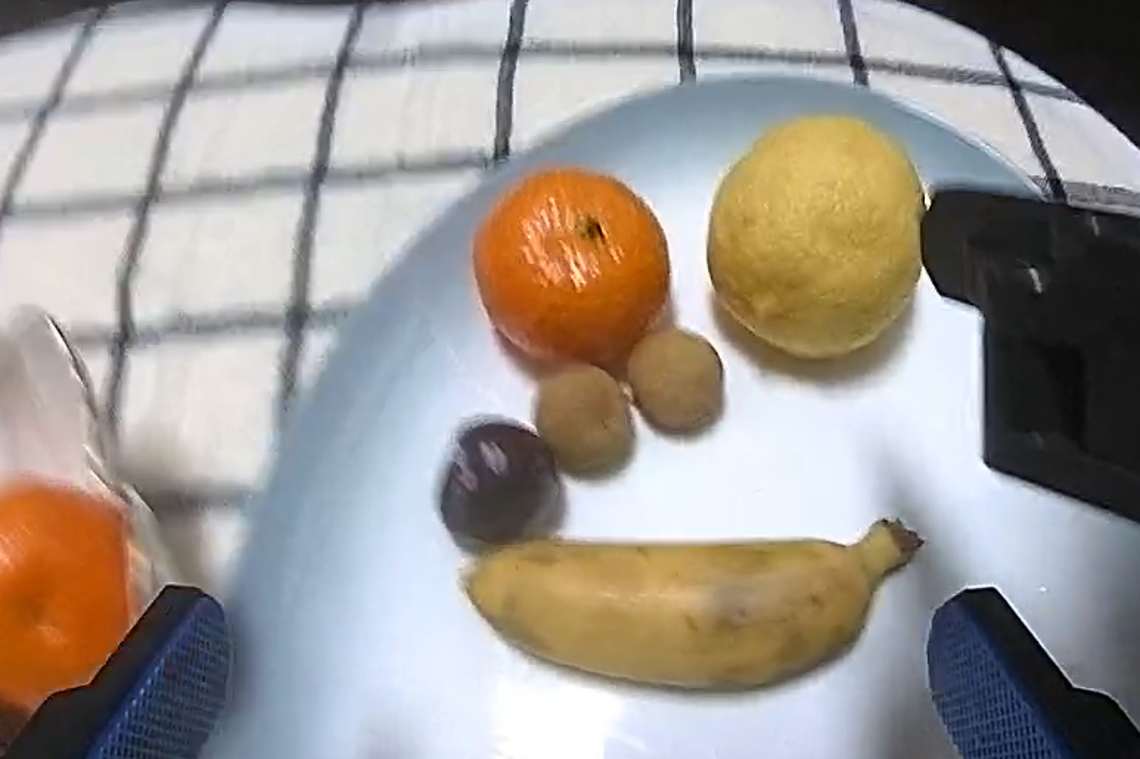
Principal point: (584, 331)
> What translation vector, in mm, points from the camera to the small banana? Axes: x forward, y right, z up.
(172, 22, -52)
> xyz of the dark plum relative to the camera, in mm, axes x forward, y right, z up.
(191, -17, -29)
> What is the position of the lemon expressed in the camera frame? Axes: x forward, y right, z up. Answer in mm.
(196, 53, 25)
